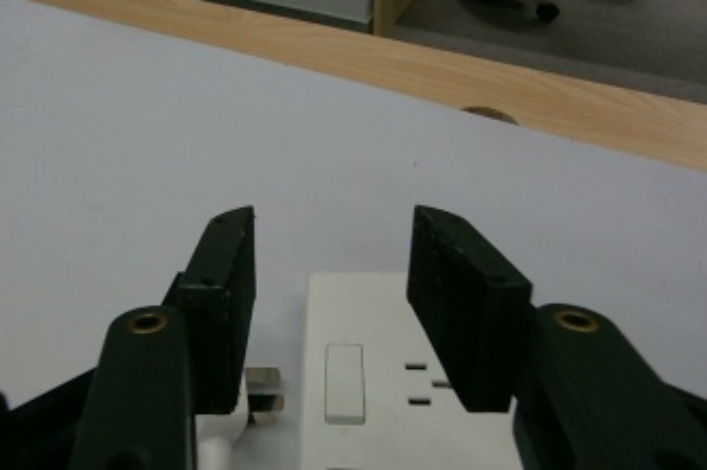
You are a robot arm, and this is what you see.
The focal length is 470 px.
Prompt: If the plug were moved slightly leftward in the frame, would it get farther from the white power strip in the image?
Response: yes

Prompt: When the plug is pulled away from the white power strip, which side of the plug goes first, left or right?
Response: left

